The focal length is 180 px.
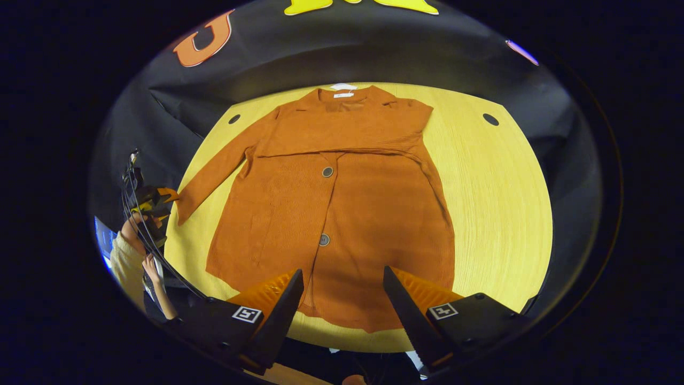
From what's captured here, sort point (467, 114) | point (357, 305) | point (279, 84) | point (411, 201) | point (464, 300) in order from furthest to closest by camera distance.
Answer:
point (279, 84) → point (467, 114) → point (411, 201) → point (357, 305) → point (464, 300)

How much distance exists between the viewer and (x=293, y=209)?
0.956ft

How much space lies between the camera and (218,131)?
48.4cm

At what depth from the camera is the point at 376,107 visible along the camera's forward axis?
1.190 ft

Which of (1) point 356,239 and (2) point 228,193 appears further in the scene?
(2) point 228,193

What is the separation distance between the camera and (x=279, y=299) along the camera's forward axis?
0.090m

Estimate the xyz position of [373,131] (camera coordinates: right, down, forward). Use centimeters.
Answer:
(6.1, -14.8, 32.2)

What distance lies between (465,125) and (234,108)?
0.836 meters

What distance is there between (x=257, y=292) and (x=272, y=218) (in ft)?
0.698

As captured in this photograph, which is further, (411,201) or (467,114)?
(467,114)

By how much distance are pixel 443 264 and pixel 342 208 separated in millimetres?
197

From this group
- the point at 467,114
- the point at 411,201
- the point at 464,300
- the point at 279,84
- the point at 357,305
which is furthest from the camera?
the point at 279,84

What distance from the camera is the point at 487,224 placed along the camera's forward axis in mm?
226

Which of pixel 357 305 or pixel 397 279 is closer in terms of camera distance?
pixel 397 279

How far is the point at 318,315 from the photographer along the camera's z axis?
21.3 cm

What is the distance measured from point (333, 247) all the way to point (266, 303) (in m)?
0.177

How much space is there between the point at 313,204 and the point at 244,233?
0.158 m

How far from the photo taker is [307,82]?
17.56 inches

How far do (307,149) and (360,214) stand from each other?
18.3 centimetres

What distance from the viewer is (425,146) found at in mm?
314

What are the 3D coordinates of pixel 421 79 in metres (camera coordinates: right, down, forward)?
(0.244, -0.414, 0.373)

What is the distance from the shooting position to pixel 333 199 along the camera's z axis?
289 millimetres

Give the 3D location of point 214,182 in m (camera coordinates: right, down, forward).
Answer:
(-0.344, -0.044, 0.365)
